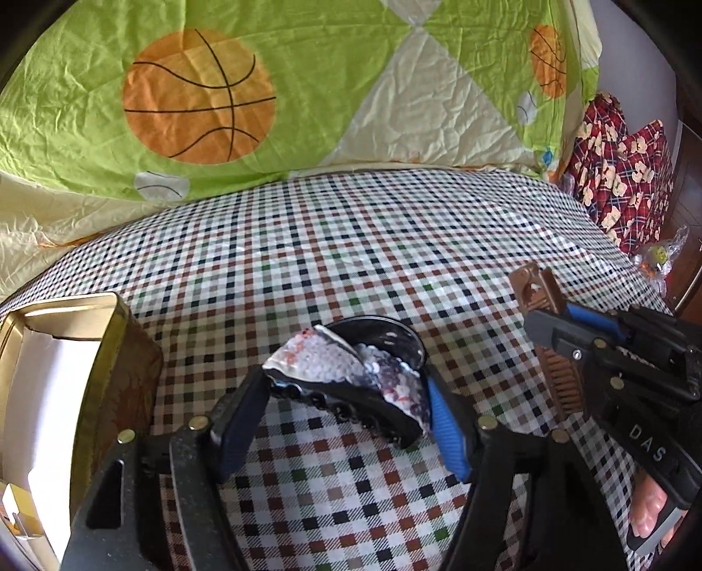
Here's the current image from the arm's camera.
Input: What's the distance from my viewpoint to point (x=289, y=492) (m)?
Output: Approximately 0.097 meters.
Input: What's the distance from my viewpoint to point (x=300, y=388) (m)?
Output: Approximately 0.099 meters.
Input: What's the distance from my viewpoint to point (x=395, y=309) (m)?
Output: Approximately 0.172 meters.
